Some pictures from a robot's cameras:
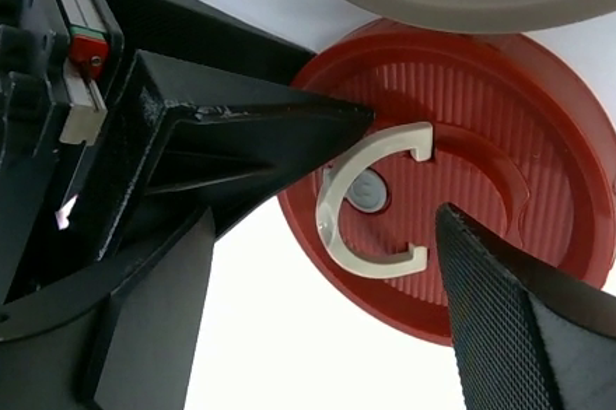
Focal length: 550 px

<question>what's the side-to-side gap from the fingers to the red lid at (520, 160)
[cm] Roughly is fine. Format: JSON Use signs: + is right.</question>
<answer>{"right_cm": 6}</answer>
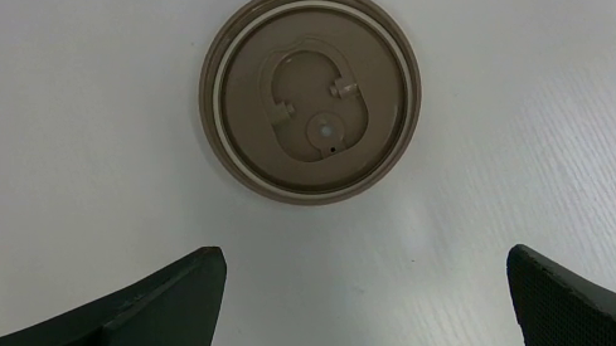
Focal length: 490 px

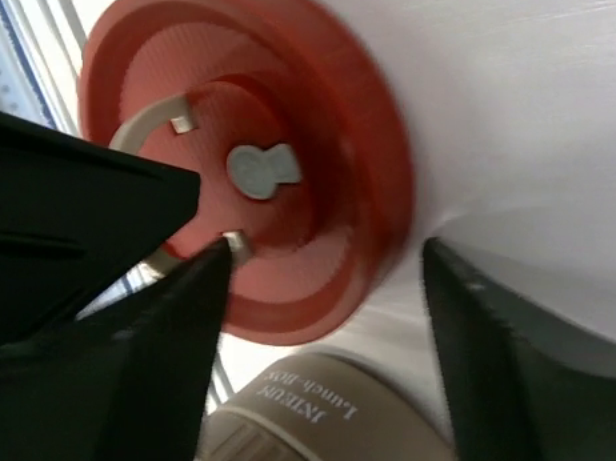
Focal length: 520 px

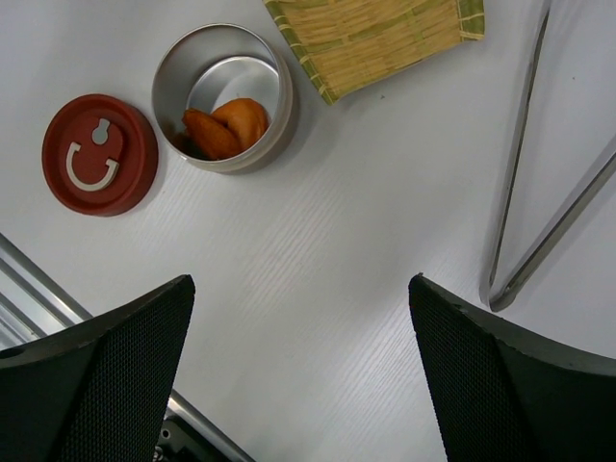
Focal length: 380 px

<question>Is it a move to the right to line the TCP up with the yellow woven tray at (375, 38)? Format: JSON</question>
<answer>{"answer": true}</answer>
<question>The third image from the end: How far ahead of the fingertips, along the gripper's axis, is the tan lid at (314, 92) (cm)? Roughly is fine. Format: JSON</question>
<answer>{"answer_cm": 13}</answer>
